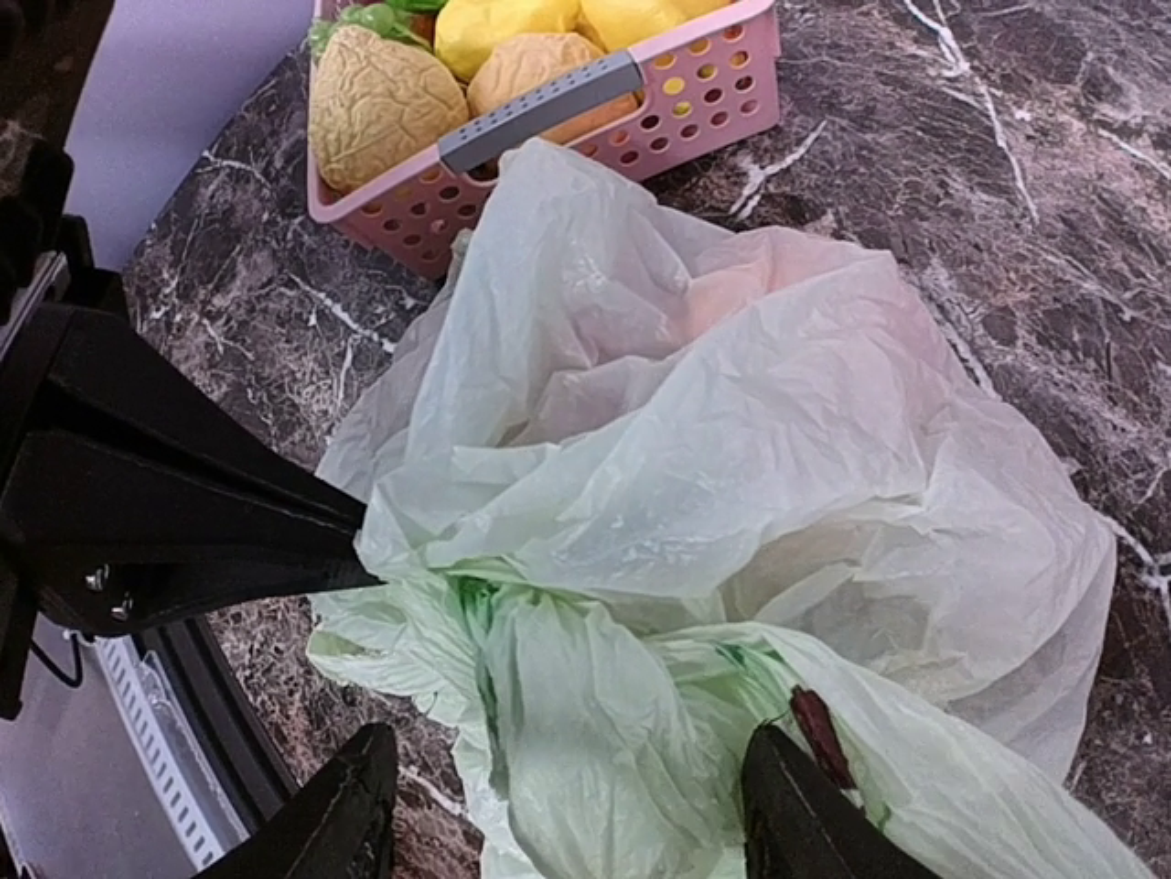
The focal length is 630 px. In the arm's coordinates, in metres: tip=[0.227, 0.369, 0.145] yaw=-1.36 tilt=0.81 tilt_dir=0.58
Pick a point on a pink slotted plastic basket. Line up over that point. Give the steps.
Pink slotted plastic basket: pixel (705, 77)
Where the gripper would land: (571, 759)
Gap right in the picture ≈ 0.029 m
Gap up in the picture ≈ 0.225 m
Picture right, in the arm's axes = (cos(yaw), sin(yaw)) = (cos(-1.36), sin(-1.36)) = (0.209, -0.978)
Picture up, in the arm's axes = (-sin(yaw), cos(yaw)) = (0.978, 0.209)
Move = gap right × picture right + gap up × picture up = 0.029 × (0.209, -0.978) + 0.225 × (0.978, 0.209) = (0.226, 0.019) m
Target = tip + move = (0.227, 0.369) + (0.226, 0.019) = (0.453, 0.388) m
Length of the move = √(0.226² + 0.019²) = 0.227 m
Lined up already (within 0.02 m)? 0.227 ≥ 0.02, so no
